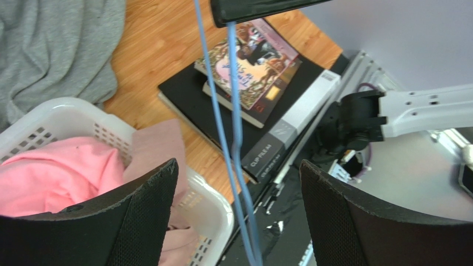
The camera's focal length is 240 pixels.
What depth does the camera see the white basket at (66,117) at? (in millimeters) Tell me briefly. Close to 278mm.
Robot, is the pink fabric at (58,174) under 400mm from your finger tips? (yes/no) Yes
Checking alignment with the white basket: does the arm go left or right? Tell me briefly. Left, no doubt.
